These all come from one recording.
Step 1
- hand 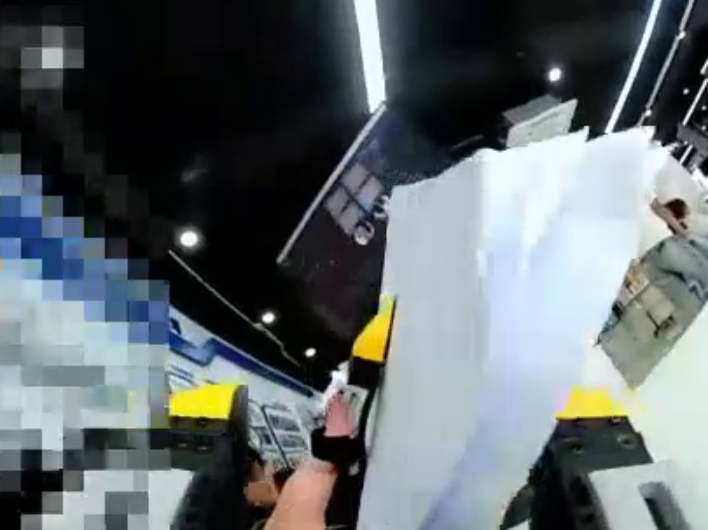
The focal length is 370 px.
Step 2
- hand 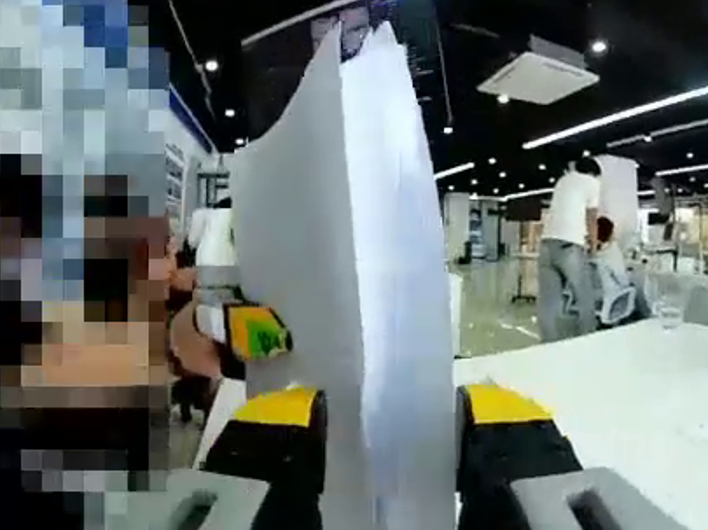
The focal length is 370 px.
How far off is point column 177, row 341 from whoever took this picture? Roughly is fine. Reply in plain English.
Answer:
The depth at point column 177, row 341 is 0.3 m.
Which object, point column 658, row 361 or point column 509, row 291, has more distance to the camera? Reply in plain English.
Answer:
Of the two, point column 658, row 361 and point column 509, row 291, the farther is point column 509, row 291.
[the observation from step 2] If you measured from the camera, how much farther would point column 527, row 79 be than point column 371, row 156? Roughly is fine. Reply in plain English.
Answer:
The offset in depth of point column 527, row 79 relative to point column 371, row 156 is 2.7 m.
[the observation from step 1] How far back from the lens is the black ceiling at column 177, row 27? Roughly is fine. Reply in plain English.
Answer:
The distance between the lens and the black ceiling at column 177, row 27 is 1.6 m.
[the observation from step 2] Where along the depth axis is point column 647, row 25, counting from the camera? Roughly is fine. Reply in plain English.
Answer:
The distance between the lens and point column 647, row 25 is 1.8 m.
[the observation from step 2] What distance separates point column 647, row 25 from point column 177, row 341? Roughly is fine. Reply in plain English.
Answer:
Measured in 3D, the distance from point column 647, row 25 to point column 177, row 341 is 3.6 m.
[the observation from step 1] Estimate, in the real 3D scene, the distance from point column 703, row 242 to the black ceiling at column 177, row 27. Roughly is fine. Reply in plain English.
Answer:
The actual distance between point column 703, row 242 and the black ceiling at column 177, row 27 is close to 3.7 m.
